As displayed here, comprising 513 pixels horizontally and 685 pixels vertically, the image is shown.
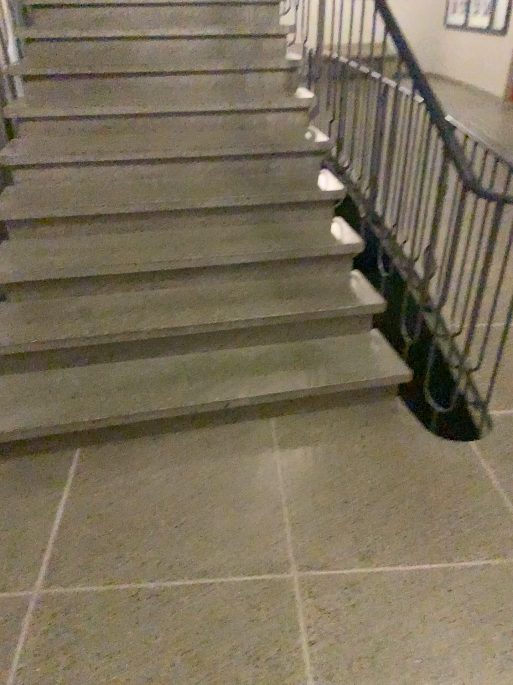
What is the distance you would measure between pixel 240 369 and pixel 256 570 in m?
0.84

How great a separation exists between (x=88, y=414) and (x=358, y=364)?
1076 mm

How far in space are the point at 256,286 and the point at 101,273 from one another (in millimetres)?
676

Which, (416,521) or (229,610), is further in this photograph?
(416,521)

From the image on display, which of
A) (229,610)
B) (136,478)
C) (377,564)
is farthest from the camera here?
(136,478)

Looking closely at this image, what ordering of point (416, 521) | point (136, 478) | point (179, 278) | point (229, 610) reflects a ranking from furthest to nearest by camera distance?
point (179, 278) > point (136, 478) > point (416, 521) > point (229, 610)

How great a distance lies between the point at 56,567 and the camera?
1.65 m

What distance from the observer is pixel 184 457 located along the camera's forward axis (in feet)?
6.74

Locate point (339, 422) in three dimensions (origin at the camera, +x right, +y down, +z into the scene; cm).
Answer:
(33, 34, 222)

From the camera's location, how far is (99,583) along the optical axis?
5.26ft

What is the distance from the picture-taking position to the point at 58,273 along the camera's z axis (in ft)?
8.03

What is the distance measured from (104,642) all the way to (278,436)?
0.93 metres

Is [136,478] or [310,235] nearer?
[136,478]

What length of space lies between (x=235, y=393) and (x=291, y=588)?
76 centimetres

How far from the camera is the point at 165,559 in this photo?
1673 mm

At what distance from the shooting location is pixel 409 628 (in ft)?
4.89

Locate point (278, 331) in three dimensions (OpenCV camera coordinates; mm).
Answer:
(97, -14, 2451)

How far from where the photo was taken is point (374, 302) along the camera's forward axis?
8.05 ft

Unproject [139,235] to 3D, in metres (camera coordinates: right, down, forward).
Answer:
(-0.52, -0.45, 2.55)

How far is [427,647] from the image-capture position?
1447mm

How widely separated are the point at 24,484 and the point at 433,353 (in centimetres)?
155

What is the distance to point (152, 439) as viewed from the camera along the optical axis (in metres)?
2.13
